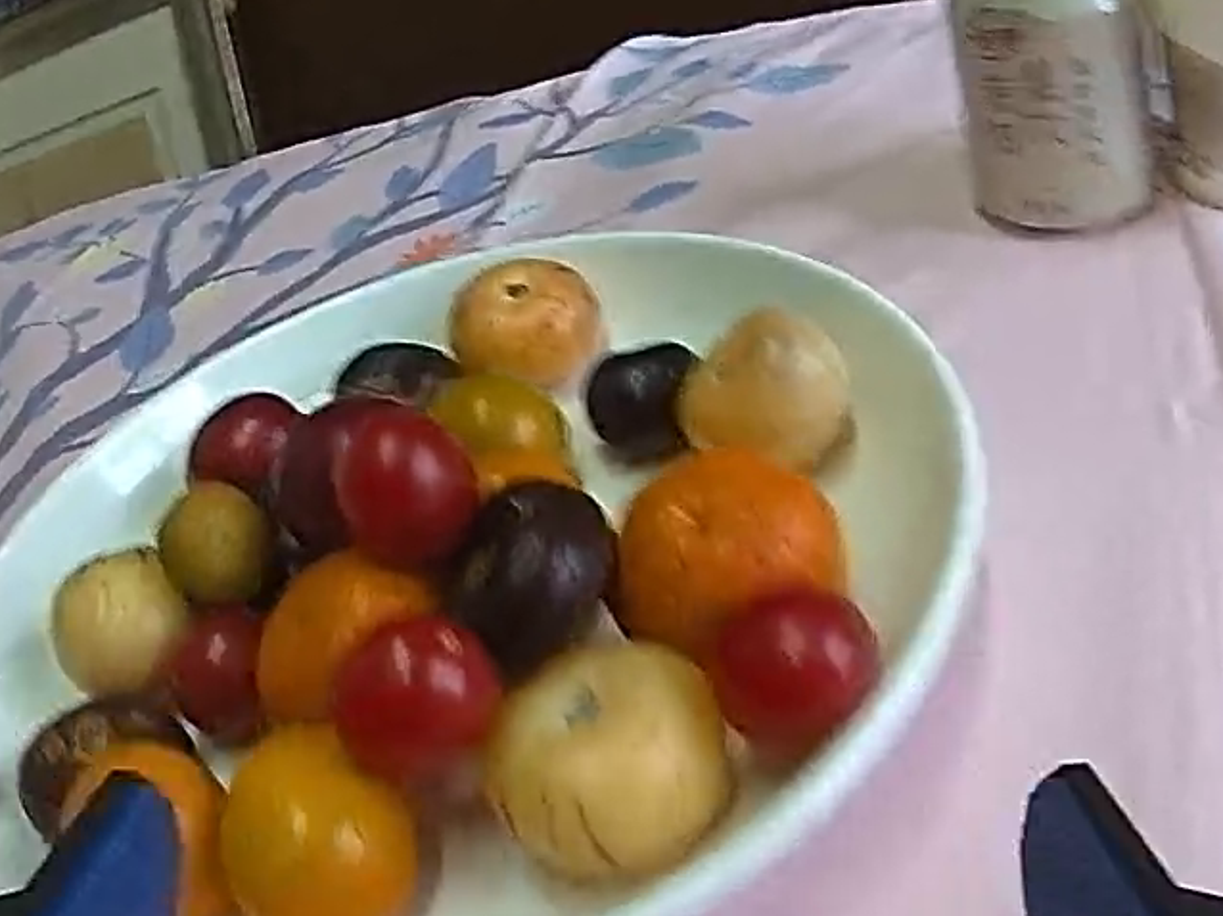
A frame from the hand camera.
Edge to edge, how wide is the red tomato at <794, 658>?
About 2.8 cm

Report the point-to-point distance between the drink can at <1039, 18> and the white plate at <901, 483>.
About 16.1 cm

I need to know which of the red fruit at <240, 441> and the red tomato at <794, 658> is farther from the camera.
The red fruit

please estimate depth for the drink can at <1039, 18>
About 31.1 cm

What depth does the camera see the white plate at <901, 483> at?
About 25.0 cm

